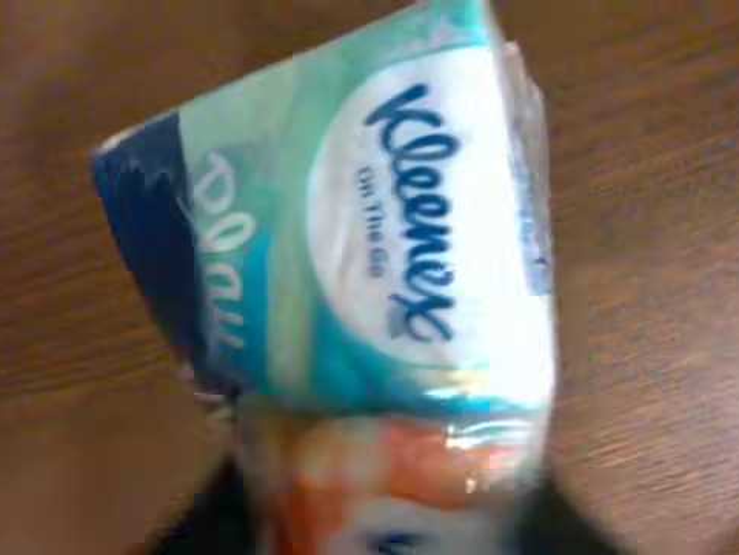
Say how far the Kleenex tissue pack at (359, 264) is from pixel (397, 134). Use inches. Around 0.7 inches.
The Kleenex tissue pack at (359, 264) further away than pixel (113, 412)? nope
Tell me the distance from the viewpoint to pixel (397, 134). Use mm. 62 millimeters.
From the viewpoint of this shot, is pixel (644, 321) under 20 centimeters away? yep
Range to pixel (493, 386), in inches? Approximately 2.5 inches.
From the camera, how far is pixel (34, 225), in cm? The camera is 14.3 centimeters from pixel (34, 225).
